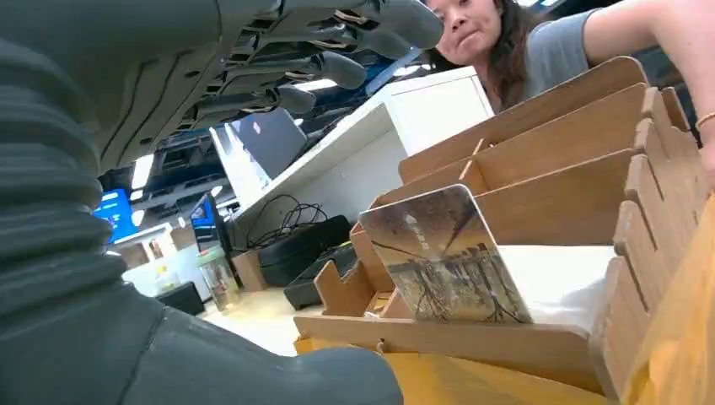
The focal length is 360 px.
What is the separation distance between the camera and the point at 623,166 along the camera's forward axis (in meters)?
0.14

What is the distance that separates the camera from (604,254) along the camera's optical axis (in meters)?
0.14

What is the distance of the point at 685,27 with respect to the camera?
1.248 feet

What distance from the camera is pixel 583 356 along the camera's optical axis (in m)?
0.09

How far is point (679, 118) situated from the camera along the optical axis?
0.16 meters

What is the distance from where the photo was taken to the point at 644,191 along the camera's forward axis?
0.12 meters

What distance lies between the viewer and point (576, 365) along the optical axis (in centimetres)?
9.7

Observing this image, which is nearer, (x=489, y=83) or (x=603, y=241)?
(x=603, y=241)

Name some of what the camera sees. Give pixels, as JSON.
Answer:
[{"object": "box", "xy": [549, 169]}, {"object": "picture card", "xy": [447, 262]}]

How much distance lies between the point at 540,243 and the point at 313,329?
0.14 meters

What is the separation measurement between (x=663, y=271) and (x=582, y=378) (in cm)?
5.0

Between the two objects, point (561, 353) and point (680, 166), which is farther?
point (680, 166)

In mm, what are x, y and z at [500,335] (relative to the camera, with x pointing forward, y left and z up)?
(113, -43, -41)

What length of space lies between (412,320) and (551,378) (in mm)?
54

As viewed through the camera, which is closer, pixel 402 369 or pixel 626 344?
pixel 626 344

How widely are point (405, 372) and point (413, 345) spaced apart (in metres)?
0.01

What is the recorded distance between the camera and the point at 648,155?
0.13 metres

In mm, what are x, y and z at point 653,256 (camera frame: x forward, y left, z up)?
(113, -92, -17)
